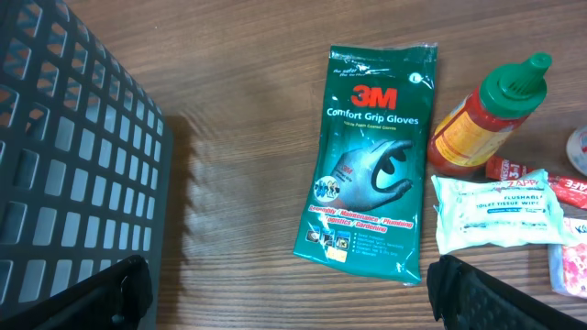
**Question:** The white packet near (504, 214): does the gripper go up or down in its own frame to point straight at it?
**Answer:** For pointing at the white packet near (504, 214), the required vertical shift in the gripper's own frame is down.

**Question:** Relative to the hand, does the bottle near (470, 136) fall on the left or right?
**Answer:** Going by the photo, right.

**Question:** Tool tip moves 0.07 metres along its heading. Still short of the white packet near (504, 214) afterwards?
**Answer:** yep

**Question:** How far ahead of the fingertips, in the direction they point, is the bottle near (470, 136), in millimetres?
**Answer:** About 177 millimetres, forward only.

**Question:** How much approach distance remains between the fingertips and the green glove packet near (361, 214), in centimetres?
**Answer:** 20.8 centimetres from the fingertips.

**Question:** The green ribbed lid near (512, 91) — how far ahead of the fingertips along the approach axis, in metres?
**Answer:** About 0.144 metres.

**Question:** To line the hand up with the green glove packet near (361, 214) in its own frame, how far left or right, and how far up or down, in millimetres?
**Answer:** The gripper should go 76 millimetres right and 126 millimetres down.

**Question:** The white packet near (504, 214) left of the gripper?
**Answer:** nope

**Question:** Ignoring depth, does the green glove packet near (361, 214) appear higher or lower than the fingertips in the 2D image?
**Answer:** The green glove packet near (361, 214) is higher in the 2D image.

